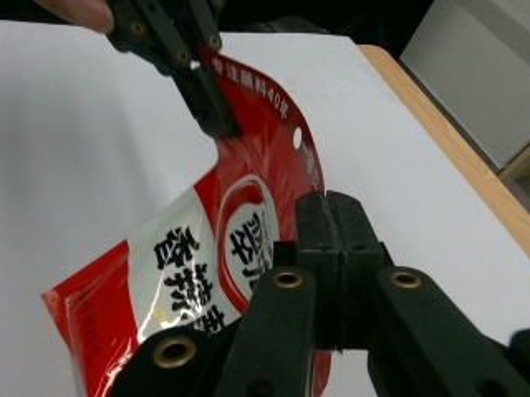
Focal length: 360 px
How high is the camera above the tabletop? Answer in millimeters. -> Approximately 262 mm.
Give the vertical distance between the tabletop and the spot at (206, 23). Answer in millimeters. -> Approximately 164 mm.
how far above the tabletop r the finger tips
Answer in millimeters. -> Approximately 175 mm.
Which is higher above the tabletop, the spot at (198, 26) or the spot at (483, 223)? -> The spot at (198, 26).
